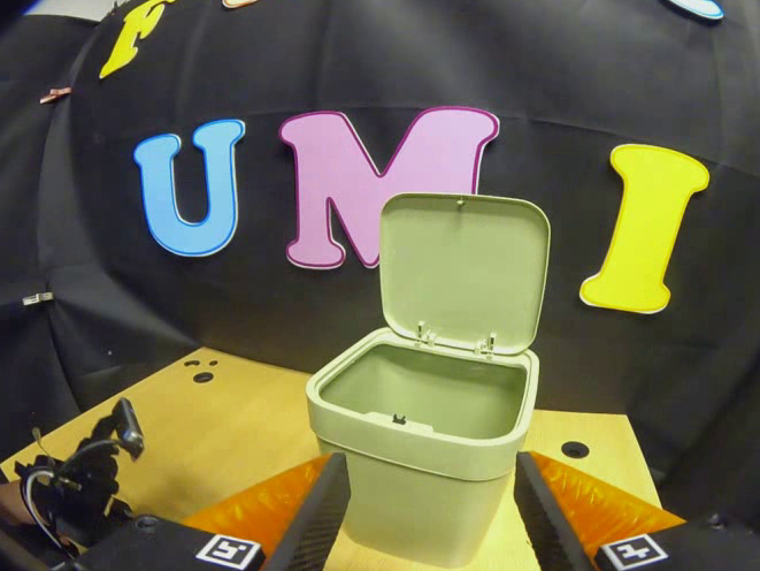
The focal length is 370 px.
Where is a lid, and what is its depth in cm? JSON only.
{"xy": [465, 242], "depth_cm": 39.0}
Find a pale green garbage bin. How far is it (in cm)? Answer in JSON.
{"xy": [424, 394], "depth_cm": 49.8}
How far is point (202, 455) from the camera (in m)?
0.53
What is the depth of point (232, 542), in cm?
6.5
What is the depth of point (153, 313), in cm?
78.6
